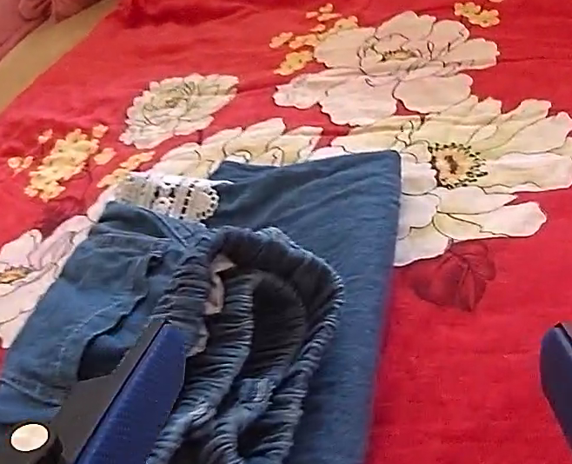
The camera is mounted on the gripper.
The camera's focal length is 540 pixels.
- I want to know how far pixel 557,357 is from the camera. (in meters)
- 0.100 m
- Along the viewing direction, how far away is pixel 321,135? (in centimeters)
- 35.8 cm
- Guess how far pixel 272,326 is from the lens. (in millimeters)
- 205 mm
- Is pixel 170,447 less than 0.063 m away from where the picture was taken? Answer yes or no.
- no
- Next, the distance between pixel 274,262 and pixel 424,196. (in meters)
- 0.117 m
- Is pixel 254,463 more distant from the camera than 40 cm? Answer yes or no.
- no
